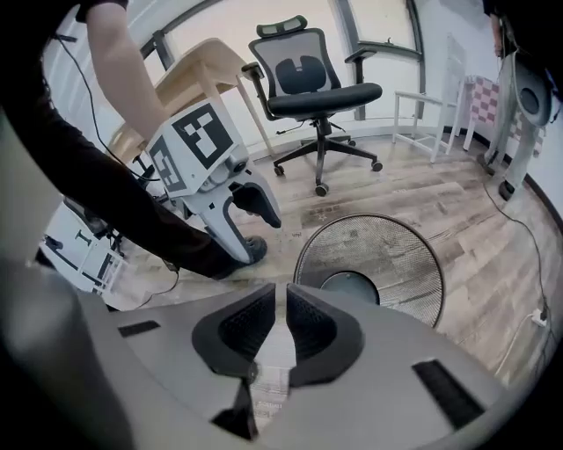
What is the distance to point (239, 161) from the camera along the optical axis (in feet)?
0.467

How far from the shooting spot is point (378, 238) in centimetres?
44.5

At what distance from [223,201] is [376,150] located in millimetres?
1154

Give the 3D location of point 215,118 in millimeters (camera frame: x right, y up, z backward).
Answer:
(-69, 108, -108)

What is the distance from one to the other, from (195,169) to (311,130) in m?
1.397

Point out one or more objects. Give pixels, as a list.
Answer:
- light wooden table [203, 71]
- black office chair [317, 89]

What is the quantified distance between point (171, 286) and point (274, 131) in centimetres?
161.9

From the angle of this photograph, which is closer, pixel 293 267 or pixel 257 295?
pixel 257 295

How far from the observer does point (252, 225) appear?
0.683 meters

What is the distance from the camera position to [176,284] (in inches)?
22.83

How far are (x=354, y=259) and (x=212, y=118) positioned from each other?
1.700ft

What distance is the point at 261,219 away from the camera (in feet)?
2.265

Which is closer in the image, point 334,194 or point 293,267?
point 293,267

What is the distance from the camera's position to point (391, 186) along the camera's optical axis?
577 mm

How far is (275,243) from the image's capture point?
1.877ft

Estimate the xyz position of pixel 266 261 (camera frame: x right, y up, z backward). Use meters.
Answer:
(-0.067, -0.161, -0.533)

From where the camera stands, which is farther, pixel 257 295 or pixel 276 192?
pixel 276 192

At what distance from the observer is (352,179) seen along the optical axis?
0.688 meters
